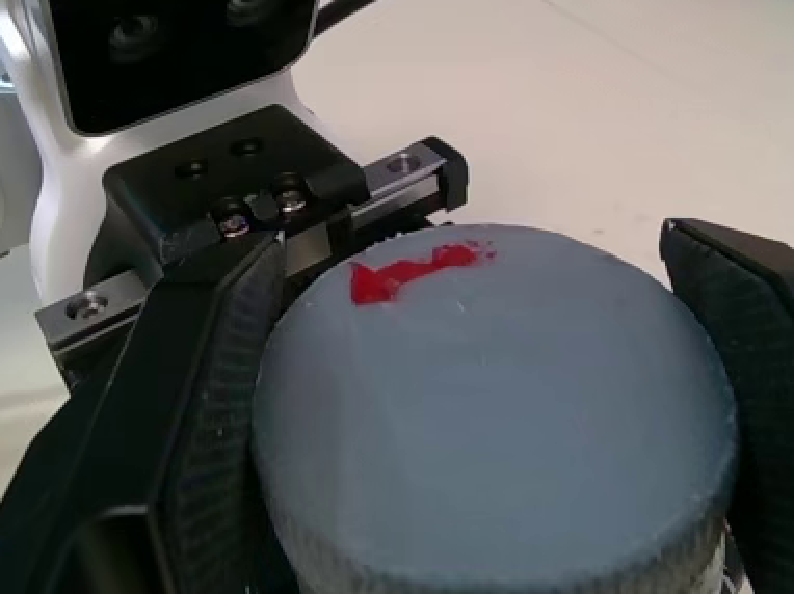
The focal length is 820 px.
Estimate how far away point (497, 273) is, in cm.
9.5
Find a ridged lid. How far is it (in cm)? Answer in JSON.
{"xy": [485, 408], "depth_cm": 8.0}
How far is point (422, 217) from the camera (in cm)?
16.3
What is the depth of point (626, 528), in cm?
7.0
